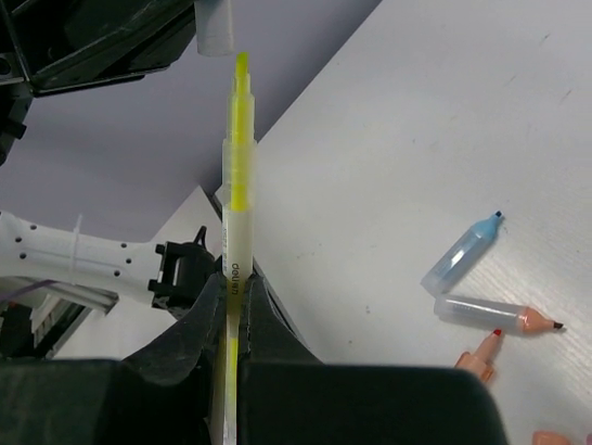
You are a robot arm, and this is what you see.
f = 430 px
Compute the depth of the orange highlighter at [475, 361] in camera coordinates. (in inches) 14.4 in
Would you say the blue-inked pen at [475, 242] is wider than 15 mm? yes
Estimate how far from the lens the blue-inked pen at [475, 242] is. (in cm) 41.5 cm
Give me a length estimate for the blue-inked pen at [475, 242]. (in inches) 4.1 in
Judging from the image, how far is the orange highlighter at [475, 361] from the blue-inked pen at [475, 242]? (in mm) 116 mm
